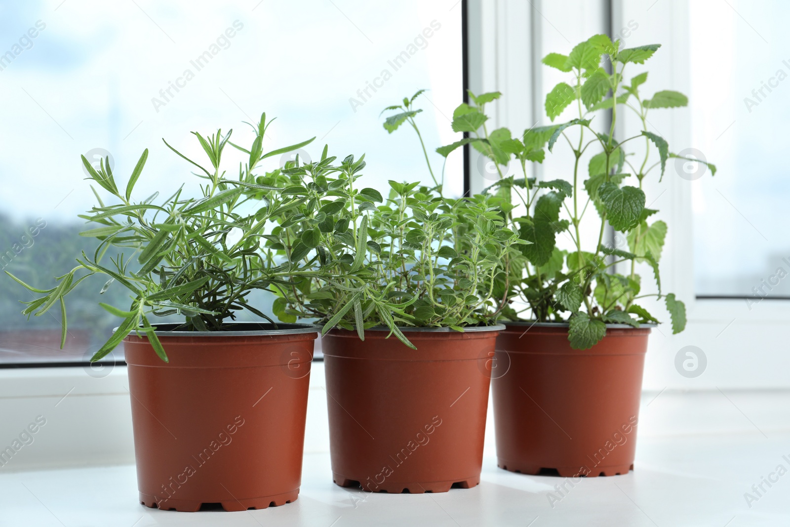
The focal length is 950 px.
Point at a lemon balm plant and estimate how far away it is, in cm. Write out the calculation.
Location: (582, 275)
Edge pixels: (567, 474), (592, 38)
Apparent size = √((592 - 567)² + (474 - 38)²) = 437 px
Actual size ≈ 33.7 cm
Distance = focal length × actual size / apparent size = 950 × 33.7 / 437 = 73.3 cm
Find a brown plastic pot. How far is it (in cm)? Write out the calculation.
Location: (220, 415)
Edge pixels: (160, 508), (280, 325)
Apparent size = √((280 - 160)² + (508 - 325)²) = 219 px
Actual size ≈ 13.6 cm
Distance = focal length × actual size / apparent size = 950 × 13.6 / 219 = 59.0 cm
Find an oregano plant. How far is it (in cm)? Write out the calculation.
Location: (385, 251)
Edge pixels: (276, 227), (497, 275)
Apparent size = √((497 - 276)² + (275 - 227)²) = 226 px
Actual size ≈ 15.3 cm
Distance = focal length × actual size / apparent size = 950 × 15.3 / 226 = 64.3 cm
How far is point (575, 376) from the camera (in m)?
0.70
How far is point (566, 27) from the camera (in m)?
0.90
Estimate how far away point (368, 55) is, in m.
0.87
